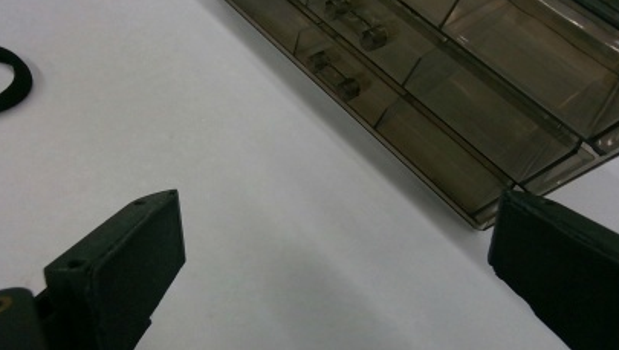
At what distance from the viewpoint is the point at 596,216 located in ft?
0.681

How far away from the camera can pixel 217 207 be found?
15.4 centimetres

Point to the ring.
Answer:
(0, 78)

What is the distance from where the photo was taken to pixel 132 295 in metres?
0.070

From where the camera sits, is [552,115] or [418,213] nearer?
[552,115]

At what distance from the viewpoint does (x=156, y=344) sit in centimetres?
12.0

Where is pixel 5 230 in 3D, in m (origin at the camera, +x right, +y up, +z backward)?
(-0.120, -0.022, -0.128)

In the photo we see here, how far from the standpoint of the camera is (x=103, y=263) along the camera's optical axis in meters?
0.061

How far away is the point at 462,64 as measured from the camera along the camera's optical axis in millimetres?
143

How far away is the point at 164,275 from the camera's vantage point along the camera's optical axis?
0.083 m

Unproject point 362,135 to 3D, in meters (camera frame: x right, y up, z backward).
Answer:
(0.032, 0.023, -0.198)

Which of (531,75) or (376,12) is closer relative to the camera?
(531,75)

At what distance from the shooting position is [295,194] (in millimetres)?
166

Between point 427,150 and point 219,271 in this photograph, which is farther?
point 427,150

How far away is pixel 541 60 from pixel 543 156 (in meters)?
0.040

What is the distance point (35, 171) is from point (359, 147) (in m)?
0.157

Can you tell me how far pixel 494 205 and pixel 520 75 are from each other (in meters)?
0.066

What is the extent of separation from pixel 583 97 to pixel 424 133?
2.64 inches
